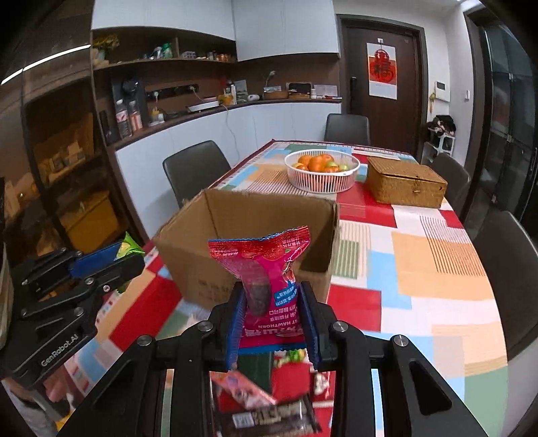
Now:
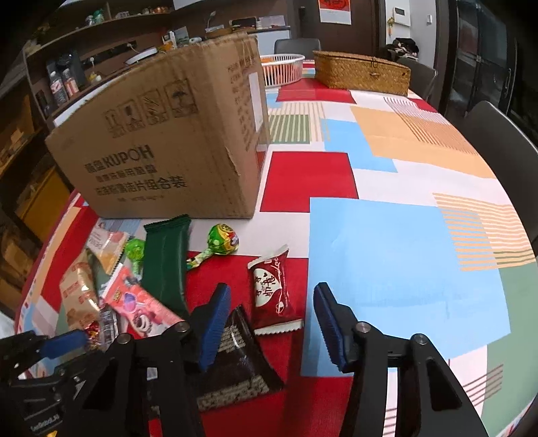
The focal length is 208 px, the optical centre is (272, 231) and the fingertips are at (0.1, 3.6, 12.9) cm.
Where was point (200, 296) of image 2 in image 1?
[283, 387]
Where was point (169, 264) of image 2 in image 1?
[262, 361]
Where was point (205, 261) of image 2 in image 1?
[285, 364]
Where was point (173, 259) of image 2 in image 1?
[265, 359]
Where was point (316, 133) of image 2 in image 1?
[362, 266]
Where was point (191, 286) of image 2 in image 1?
[276, 379]
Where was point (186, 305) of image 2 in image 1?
[272, 388]
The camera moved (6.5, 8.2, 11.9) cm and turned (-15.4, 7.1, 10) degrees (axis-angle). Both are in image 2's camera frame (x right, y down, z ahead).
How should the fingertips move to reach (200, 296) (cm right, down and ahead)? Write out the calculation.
Match in image 1: (283, 387)
Lens distortion: too large to triangulate
Estimated depth: about 15.2 cm
Right of the camera: about -5.6 cm
Down from the camera: about 5.1 cm
Offset = (right, down, depth) - fingertips = (-5.6, 5.1, 15.2) - (0.1, 3.6, 12.9) = (-5.7, 1.5, 2.3) cm
Between the fingers? no
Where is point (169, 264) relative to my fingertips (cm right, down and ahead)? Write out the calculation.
Match in image 1: (262, 361)
Lens distortion: too large to triangulate
Estimated depth: about 15.4 cm
Right of the camera: about -8.4 cm
Down from the camera: about 2.7 cm
Offset = (right, down, depth) - fingertips = (-8.4, 2.7, 15.4) - (0.1, 3.6, 12.9) = (-8.5, -0.9, 2.5) cm
Between the fingers? no
